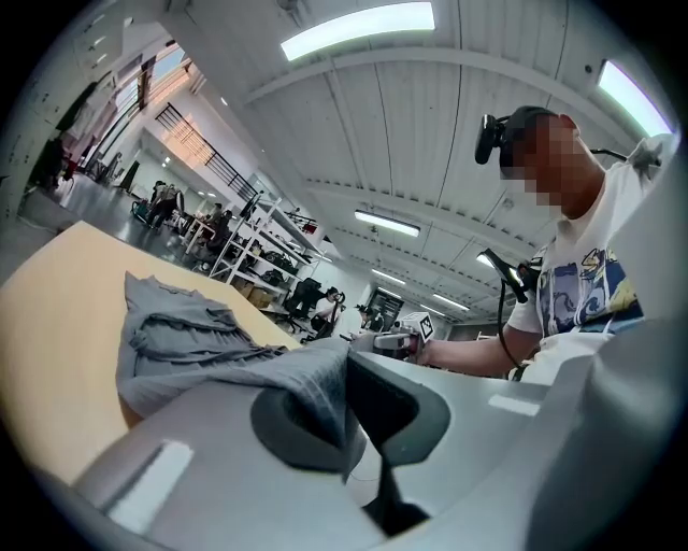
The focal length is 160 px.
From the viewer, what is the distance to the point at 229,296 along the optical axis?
0.85m

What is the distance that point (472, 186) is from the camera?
58.71 inches

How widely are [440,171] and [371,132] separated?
3.086 ft

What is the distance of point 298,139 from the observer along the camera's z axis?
6.918 feet

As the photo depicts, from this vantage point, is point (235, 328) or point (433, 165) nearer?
point (235, 328)

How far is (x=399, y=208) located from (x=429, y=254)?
1697 millimetres

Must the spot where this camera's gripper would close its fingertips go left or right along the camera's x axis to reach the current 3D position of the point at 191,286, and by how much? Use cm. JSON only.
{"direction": "left", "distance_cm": 74.6}

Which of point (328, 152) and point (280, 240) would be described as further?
point (280, 240)

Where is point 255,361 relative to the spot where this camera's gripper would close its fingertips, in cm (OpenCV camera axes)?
(-27.3, 21.6, 31.9)

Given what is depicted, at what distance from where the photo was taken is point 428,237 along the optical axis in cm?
291.9

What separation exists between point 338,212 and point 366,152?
199.6 cm

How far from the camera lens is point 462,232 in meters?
2.27

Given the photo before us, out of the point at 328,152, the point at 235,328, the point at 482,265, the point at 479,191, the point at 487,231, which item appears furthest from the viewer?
the point at 482,265

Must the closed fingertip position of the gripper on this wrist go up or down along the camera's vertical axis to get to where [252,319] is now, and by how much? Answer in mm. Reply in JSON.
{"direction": "down", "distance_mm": 179}

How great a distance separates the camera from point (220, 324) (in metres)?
0.46

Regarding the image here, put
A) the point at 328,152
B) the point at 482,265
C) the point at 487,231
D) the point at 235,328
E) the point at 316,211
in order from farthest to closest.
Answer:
the point at 316,211 → the point at 482,265 → the point at 328,152 → the point at 487,231 → the point at 235,328

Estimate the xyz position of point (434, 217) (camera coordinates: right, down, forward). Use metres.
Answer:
(1.358, -0.809, 2.116)

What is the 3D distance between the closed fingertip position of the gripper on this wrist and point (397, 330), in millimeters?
374

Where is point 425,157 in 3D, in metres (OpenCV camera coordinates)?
(0.965, -1.340, 1.525)

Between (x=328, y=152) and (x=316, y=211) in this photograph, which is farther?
(x=316, y=211)

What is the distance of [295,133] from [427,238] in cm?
299.3

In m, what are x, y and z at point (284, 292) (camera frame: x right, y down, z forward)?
(-1.229, 0.405, 3.347)

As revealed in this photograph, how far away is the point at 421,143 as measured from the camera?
138.5 cm

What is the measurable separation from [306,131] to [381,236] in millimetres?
2736

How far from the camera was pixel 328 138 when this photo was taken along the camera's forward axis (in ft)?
6.21

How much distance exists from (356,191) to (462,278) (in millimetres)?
3232

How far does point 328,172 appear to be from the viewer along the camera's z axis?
8.618 ft
